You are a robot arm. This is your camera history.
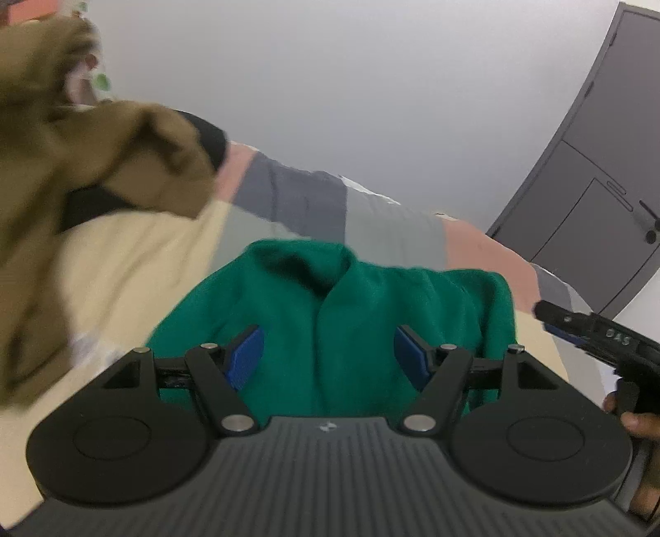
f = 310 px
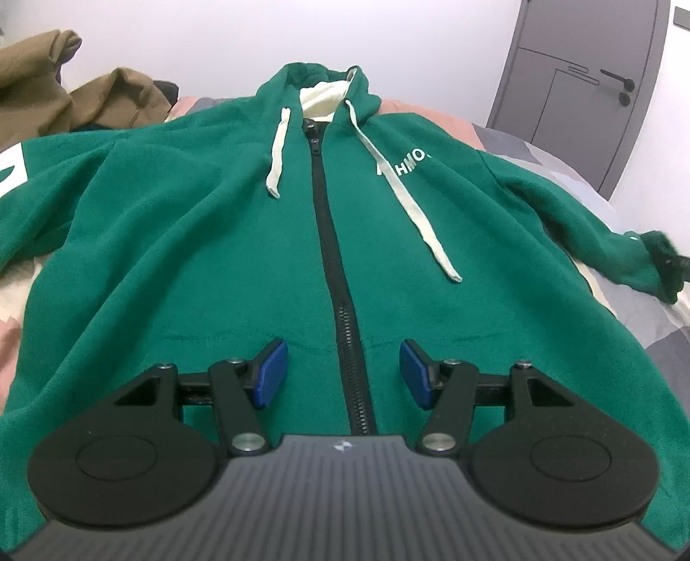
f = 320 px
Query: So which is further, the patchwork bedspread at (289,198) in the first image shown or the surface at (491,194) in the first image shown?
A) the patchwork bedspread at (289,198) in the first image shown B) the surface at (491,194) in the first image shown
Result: B
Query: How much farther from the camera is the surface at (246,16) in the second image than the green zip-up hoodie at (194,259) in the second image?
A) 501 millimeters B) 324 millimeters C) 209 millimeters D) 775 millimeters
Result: D
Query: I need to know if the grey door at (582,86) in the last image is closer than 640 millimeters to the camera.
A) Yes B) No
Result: B
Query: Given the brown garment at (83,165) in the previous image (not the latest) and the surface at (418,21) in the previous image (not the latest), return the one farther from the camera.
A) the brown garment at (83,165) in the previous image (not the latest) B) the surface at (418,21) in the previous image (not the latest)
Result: B
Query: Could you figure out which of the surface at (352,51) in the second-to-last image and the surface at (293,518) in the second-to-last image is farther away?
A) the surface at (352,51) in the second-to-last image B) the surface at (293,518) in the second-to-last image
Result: A
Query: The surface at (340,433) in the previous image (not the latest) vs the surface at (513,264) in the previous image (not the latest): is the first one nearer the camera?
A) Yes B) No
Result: A
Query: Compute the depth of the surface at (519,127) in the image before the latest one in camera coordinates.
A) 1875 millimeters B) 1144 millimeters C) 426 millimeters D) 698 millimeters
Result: B
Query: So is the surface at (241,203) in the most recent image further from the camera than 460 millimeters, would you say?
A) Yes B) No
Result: B
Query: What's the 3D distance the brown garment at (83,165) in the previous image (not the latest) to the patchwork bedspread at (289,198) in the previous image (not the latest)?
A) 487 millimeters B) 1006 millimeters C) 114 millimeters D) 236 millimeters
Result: D
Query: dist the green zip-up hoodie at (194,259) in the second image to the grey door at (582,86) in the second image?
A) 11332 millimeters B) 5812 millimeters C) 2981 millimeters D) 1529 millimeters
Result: D
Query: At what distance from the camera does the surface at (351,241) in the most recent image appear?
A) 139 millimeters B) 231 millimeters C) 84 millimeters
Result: B
